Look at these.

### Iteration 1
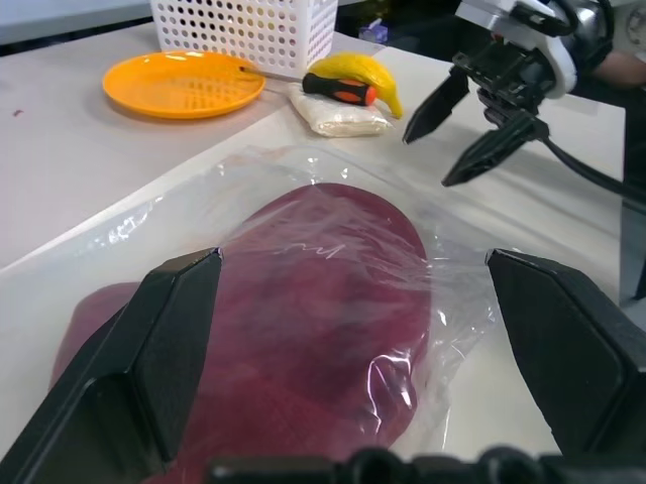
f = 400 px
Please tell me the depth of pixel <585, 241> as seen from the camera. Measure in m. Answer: 0.332 metres
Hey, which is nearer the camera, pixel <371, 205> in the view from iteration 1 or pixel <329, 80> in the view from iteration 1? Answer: Pixel <371, 205> in the view from iteration 1
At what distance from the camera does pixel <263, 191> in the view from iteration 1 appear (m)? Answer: 0.335 metres

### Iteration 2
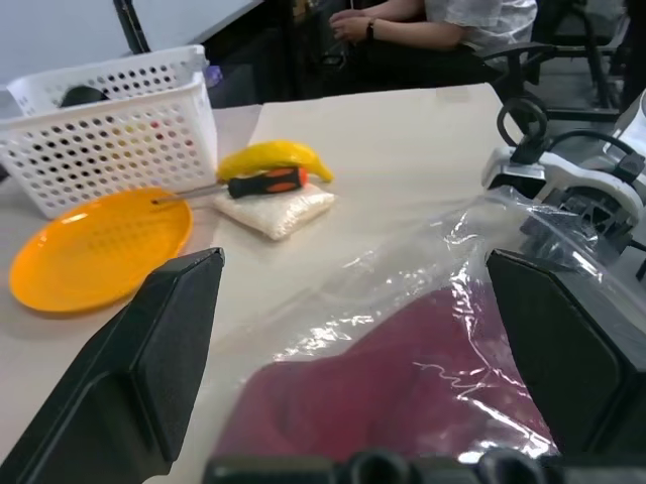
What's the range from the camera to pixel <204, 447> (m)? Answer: 0.251 metres
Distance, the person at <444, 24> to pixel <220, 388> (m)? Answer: 1.117 metres
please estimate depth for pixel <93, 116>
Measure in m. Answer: 0.415 metres
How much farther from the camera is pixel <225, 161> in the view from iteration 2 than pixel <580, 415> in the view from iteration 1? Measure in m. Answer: 0.417 metres

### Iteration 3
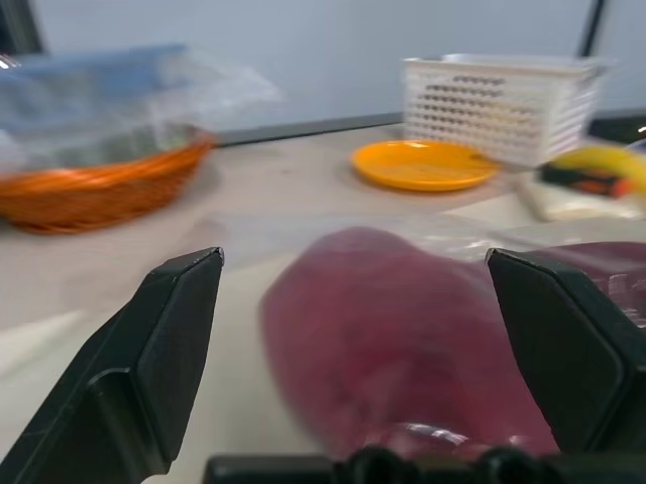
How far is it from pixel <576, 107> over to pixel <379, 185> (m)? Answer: 0.286 metres
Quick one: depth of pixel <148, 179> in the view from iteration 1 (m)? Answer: 0.339 metres
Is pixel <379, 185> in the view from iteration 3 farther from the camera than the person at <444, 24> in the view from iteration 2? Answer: No
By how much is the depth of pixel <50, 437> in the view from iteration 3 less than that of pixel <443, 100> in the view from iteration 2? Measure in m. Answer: 0.561 metres
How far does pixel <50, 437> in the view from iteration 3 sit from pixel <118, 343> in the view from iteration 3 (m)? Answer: 0.015 metres
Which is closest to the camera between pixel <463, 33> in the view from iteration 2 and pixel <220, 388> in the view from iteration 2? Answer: Pixel <220, 388> in the view from iteration 2
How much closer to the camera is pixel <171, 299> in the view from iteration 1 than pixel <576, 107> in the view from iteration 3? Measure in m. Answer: 0.443 metres
